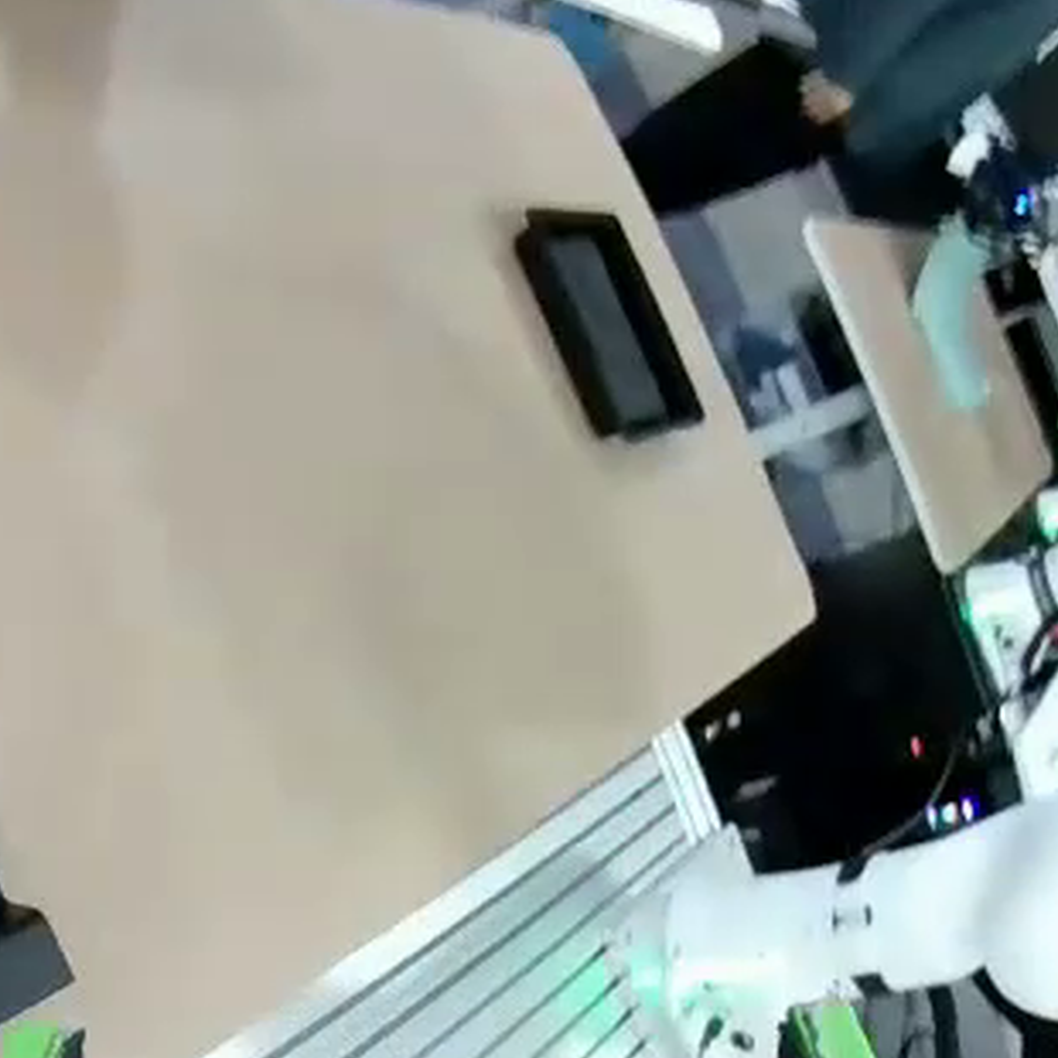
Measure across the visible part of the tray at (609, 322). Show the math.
Actual span ~ 19.0 cm
Edges: (555, 209), (654, 435)
Span in pixels = sqrt((654 - 555)**2 + (435 - 209)**2) = 247 px
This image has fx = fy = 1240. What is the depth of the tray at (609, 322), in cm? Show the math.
Depth = focal length * actual span / span in pixels = 1240 * 19.0 / 247 = 95.4 cm
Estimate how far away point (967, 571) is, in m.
1.903
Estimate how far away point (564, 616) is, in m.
0.799
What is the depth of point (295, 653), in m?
0.617
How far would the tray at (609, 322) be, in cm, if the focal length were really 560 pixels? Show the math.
Depth = focal length * actual span / span in pixels = 560 * 19.0 / 247 = 43.1 cm
